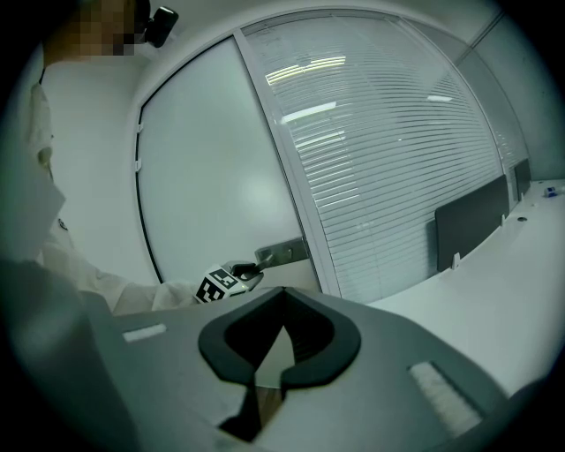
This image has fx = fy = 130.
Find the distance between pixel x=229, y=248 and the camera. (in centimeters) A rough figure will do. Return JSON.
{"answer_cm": 47}

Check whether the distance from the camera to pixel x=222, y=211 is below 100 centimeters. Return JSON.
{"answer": true}

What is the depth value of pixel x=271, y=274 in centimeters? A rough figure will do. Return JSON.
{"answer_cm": 46}

